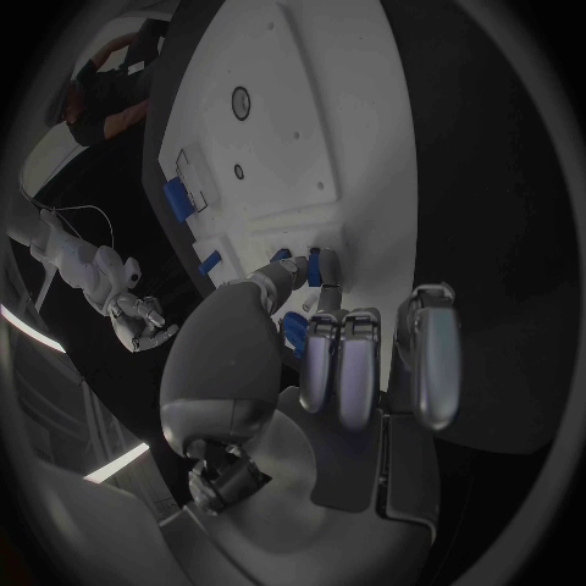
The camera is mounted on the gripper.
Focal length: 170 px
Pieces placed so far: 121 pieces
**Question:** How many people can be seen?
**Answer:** One person can be seen.

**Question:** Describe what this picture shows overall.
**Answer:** A wide, round view looks past a grey robot hand towards a white work surface with some blue pieces on it. Another robot arm with a hand hangs to the left, and a person in dark clothes is near the top left. The edges of the view are dark.

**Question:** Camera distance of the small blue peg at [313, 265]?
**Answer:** 13 centimetres.

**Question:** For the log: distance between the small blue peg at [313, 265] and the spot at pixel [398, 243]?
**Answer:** 6 centimetres.

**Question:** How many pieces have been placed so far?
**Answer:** So far, 121 pieces have been placed.

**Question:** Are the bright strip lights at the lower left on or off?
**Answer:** On

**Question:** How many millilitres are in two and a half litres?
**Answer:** 2,500 millilitres

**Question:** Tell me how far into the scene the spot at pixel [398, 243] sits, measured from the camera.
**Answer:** 9 centimetres.

